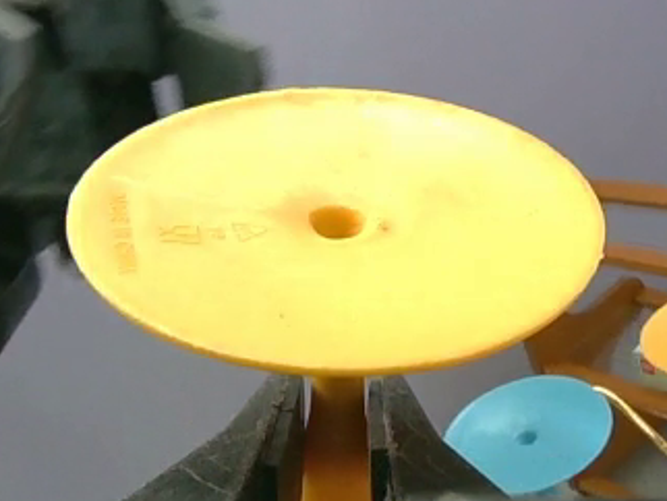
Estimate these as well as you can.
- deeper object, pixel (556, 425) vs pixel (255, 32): pixel (255, 32)
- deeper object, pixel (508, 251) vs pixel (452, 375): pixel (452, 375)
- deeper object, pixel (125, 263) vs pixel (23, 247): pixel (23, 247)
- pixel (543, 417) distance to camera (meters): 0.35
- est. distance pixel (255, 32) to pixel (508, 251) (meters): 0.68
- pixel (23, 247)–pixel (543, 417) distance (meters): 0.25
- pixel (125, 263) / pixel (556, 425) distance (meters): 0.28
